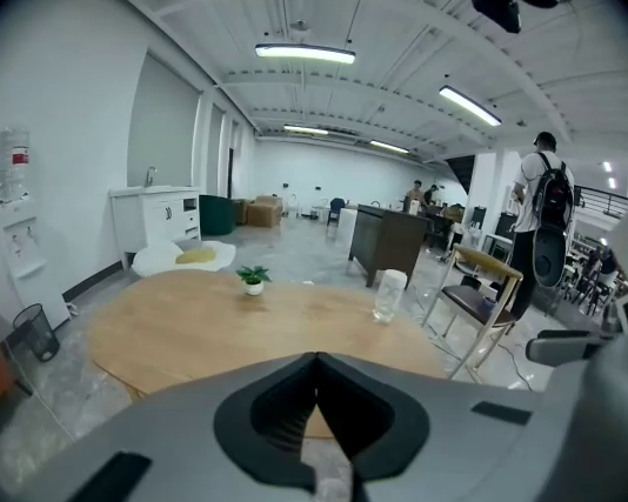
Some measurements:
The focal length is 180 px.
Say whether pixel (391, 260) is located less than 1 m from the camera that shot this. no
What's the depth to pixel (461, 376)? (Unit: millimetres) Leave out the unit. 691
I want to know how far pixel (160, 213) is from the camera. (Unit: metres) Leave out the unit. 1.436
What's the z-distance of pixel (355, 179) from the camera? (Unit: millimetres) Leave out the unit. 5146
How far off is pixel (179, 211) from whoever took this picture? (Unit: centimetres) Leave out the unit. 174.7
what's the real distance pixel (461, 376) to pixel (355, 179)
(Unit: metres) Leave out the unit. 5.330
